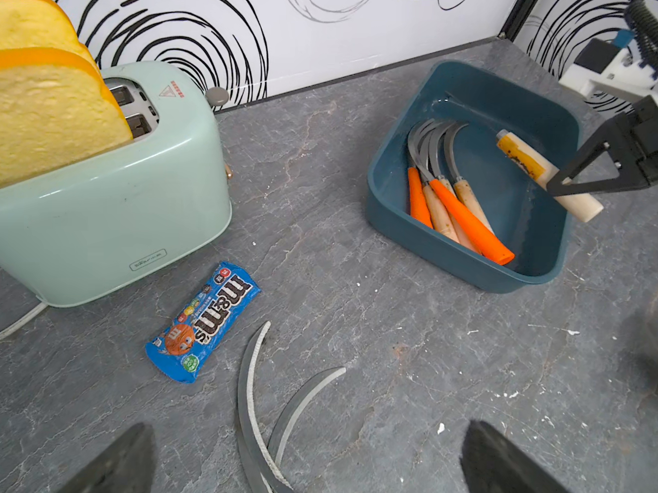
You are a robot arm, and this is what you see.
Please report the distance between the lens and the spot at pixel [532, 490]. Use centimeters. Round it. 7
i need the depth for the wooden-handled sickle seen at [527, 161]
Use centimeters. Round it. 41
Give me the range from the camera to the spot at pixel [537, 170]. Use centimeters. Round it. 40
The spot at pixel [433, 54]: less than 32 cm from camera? No
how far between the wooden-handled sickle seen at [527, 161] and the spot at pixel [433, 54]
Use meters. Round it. 0.45
